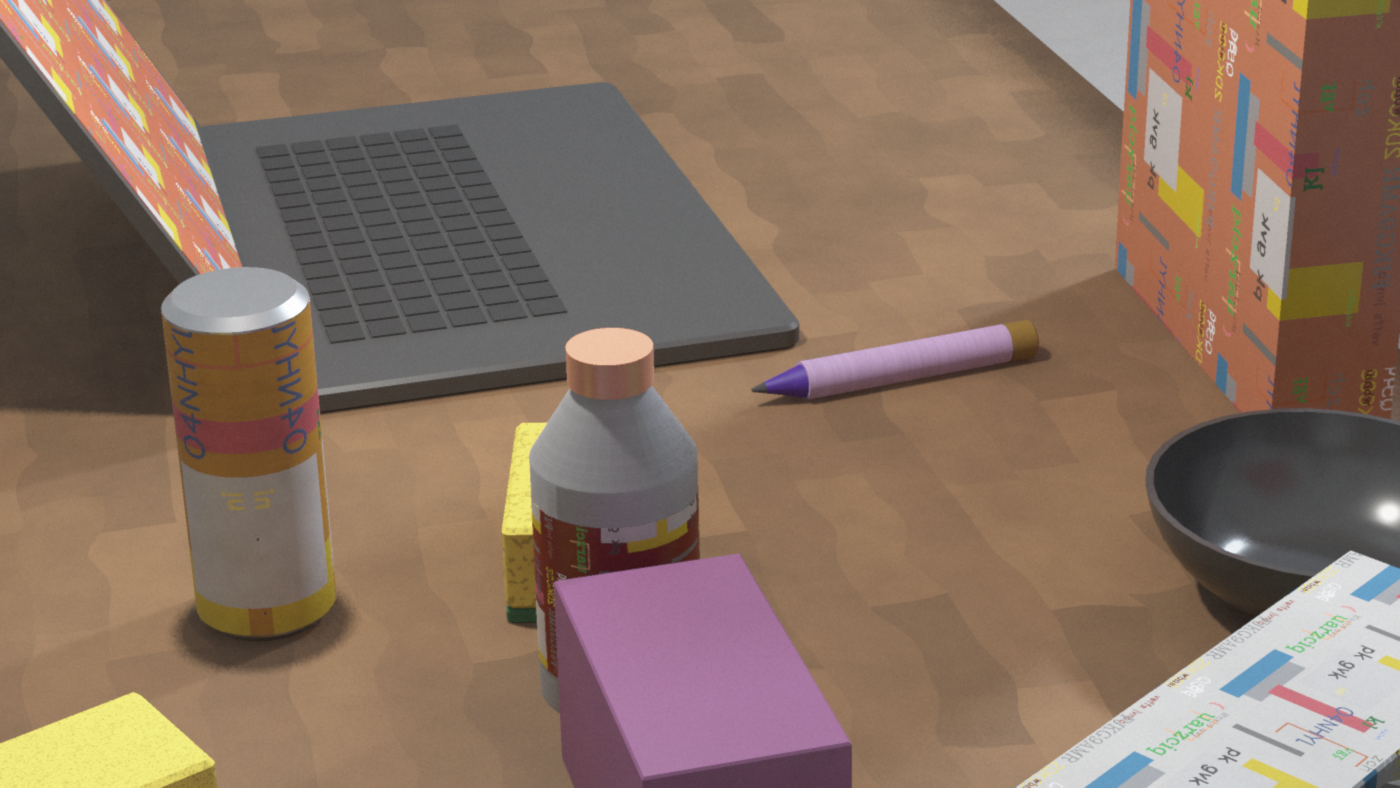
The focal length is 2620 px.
1. Along the viewing direction, how far away is the marker at (905, 361)? [inches]
45.9in.
2. Which one's further back, the laptop at (411, 217) or the spot at pixel (307, 628)?
The laptop at (411, 217).
3. The can at (250, 451) is how far from the camera? [inches]
37.2in.
4. How far is the box at (688, 684) from where the picture was taken? [inches]
32.3in.
5. What is the Euclidean distance between the marker at (905, 361) and the box at (688, 684)? [inches]
14.7in.
6. What is the distance between the laptop at (411, 217) and the can at (250, 451), measured point to point? [inches]
15.6in.
7. How far apart are the spot at pixel (215, 47) and the spot at pixel (23, 548) in real space, point to point? [inches]
24.7in.
